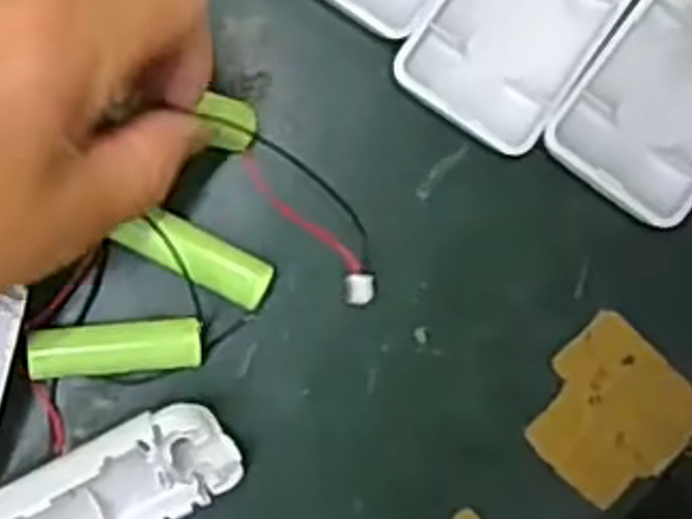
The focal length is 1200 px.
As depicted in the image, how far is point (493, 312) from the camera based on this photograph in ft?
1.175

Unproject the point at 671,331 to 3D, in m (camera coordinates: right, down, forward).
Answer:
(0.093, 0.021, 0.361)

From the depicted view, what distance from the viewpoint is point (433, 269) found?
0.356m

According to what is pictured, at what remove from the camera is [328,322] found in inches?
14.12

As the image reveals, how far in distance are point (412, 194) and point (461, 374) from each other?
5.5 cm

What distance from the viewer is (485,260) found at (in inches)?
14.03

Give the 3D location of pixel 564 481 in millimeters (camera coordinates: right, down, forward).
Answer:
(63, 64, 359)

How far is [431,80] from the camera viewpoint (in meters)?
0.347

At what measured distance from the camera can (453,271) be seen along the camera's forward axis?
35.6cm

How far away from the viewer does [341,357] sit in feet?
1.180

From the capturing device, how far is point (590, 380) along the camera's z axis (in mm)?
360

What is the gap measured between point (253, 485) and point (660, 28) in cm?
17.8

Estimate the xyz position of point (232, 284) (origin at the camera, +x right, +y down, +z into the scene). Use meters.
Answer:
(-0.032, 0.007, 0.338)

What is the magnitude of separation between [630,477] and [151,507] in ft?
0.456

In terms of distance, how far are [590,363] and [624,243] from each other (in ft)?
0.118

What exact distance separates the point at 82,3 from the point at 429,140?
13.2cm

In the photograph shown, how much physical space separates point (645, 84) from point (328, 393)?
0.127 metres

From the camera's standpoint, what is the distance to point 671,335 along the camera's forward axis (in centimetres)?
36.1
